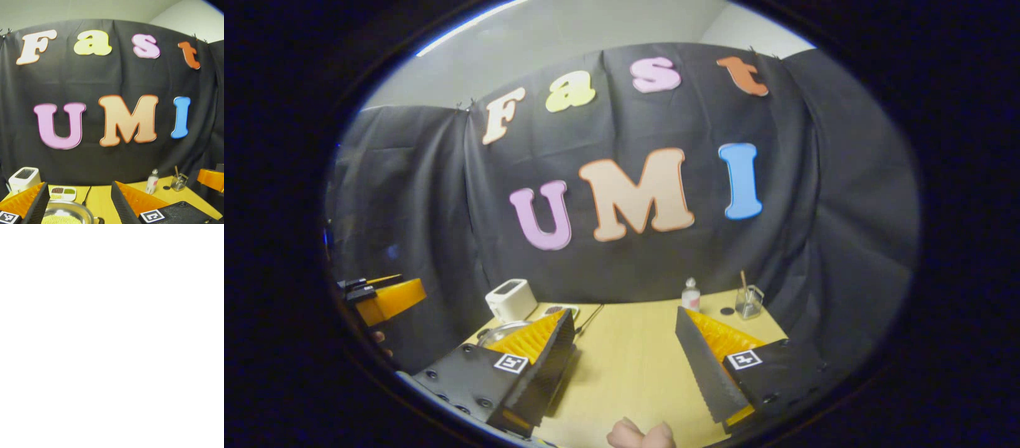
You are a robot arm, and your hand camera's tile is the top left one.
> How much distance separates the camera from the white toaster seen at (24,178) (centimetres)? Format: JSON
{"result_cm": 48.7}
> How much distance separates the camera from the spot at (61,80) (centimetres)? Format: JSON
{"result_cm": 69.0}
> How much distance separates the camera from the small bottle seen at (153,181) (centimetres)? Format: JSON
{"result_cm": 60.1}
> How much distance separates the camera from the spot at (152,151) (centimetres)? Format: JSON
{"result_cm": 76.3}
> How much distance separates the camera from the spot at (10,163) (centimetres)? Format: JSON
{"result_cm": 64.3}
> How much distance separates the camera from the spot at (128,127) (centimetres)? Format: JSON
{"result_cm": 71.8}
